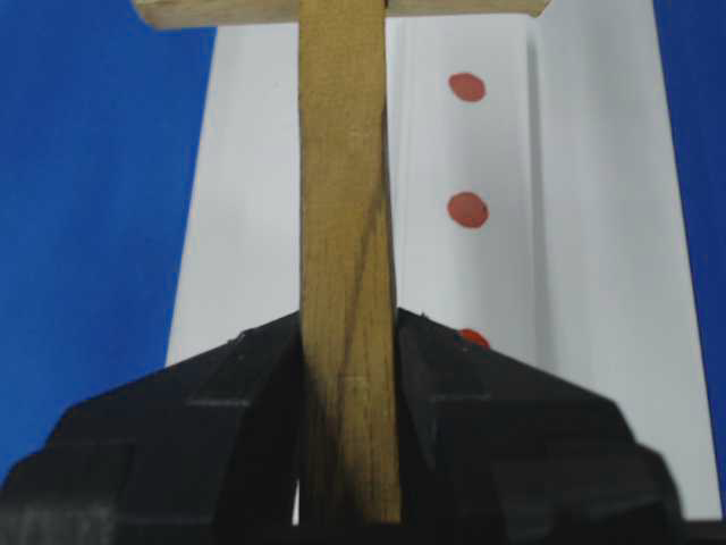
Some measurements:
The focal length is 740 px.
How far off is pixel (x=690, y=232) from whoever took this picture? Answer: 13.3 inches
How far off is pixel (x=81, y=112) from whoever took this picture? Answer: 12.2 inches
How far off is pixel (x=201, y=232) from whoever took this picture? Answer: 11.8 inches
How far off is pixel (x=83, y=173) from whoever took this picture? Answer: 11.8 inches
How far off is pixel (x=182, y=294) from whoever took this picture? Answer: 11.3 inches
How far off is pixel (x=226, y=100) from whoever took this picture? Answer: 12.8 inches
